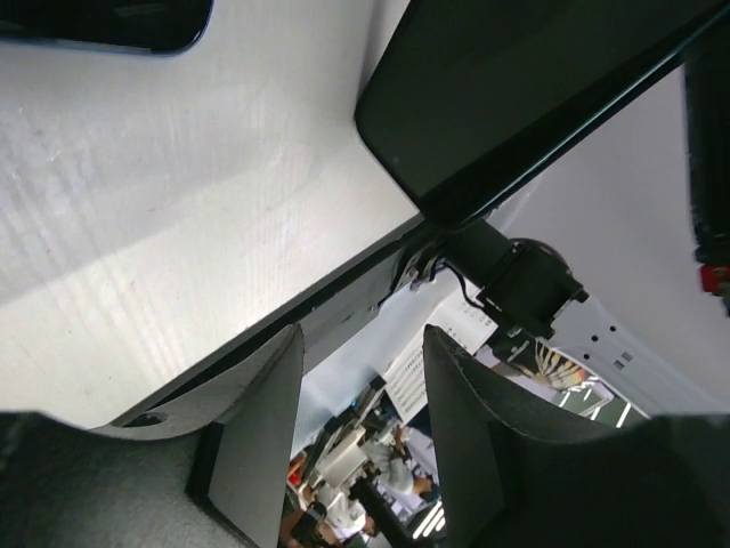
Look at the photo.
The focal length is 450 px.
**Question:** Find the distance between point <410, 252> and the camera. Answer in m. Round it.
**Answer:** Looks like 0.43 m.

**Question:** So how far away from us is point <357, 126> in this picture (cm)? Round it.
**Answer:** That's 21 cm.

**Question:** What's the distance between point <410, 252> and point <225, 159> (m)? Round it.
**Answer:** Estimated: 0.28 m.

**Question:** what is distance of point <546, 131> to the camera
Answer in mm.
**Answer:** 149 mm, roughly.

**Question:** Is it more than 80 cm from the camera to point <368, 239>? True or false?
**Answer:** False.

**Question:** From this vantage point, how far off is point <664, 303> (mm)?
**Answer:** About 672 mm from the camera.

